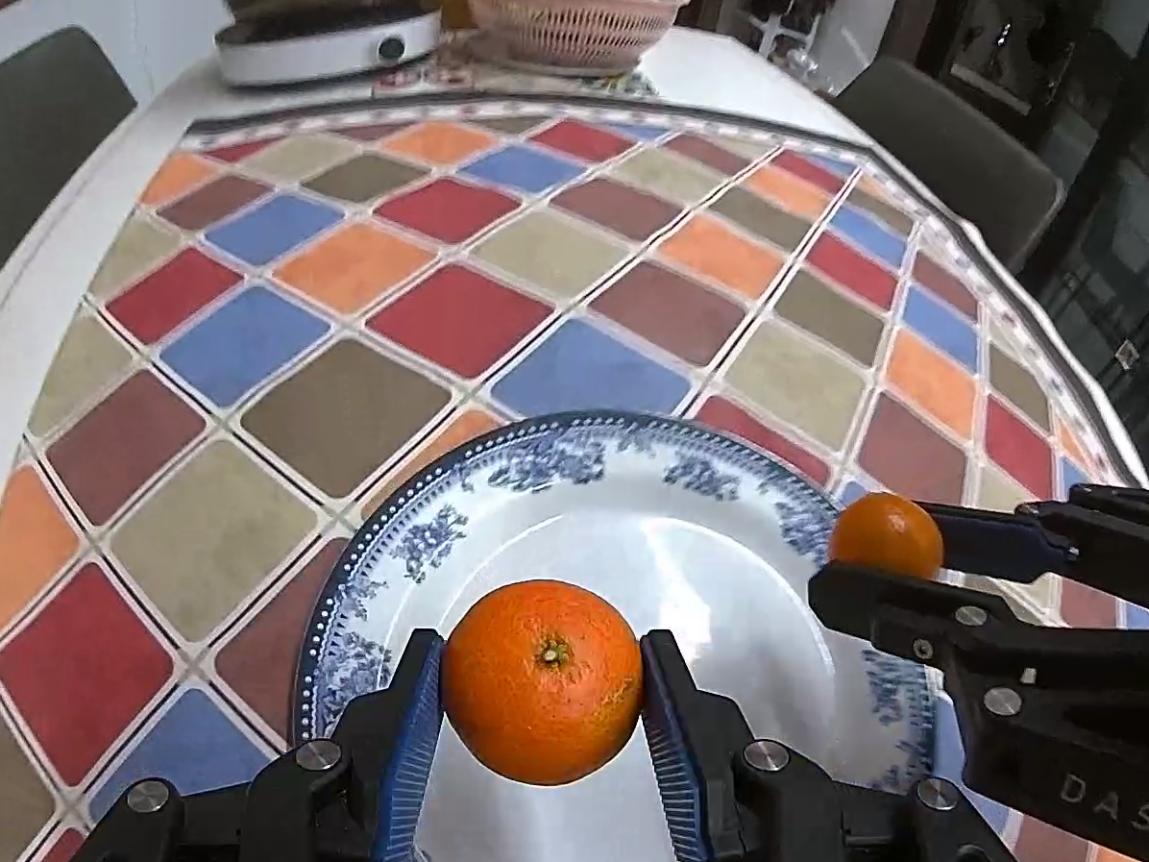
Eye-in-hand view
[request] If the image is read out row by row starting from the top, is the smaller orange near x=886, y=533 reached before the large orange near x=539, y=668?
[reply] Yes.
[request] If you widened the canvas to add room next to the smaller orange near x=886, y=533 on the side away from the large orange near x=539, y=668, which edge would you extend, right or left?
[reply] Right.
[request] If I put my fingers on the right side of the smaller orange near x=886, y=533, from the camera's view, are they between the smaller orange near x=886, y=533 and the large orange near x=539, y=668?
[reply] No.
